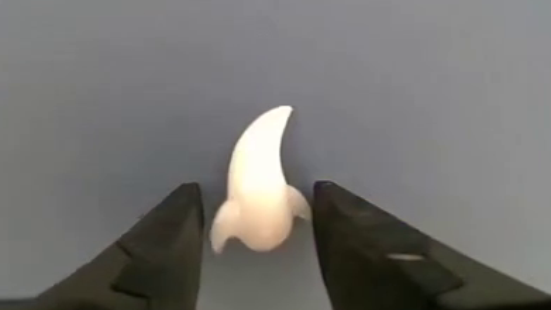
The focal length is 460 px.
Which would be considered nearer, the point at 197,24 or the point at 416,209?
the point at 197,24

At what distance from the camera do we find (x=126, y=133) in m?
0.095

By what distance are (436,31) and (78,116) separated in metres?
0.081

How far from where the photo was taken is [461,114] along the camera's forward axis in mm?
112

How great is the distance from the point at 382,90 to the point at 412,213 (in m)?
0.030

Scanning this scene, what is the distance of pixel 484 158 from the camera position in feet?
0.380

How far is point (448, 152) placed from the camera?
0.113m

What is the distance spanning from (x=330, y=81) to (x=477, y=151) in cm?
4.0

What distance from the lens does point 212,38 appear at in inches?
3.74

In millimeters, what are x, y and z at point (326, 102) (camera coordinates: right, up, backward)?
(11, 12, -104)

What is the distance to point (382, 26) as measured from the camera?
10.3 centimetres

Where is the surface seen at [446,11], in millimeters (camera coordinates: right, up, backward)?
(37, 32, -106)

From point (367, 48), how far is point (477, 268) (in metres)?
0.051

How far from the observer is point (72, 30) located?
0.088 m

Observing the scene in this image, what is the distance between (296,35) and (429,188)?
0.048 meters

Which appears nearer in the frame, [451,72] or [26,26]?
[26,26]

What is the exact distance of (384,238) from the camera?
3.14 inches

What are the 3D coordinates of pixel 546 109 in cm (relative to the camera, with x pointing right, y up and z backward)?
(6.3, 1.1, -11.7)

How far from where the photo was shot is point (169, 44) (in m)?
0.093

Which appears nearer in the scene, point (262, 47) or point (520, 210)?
point (262, 47)
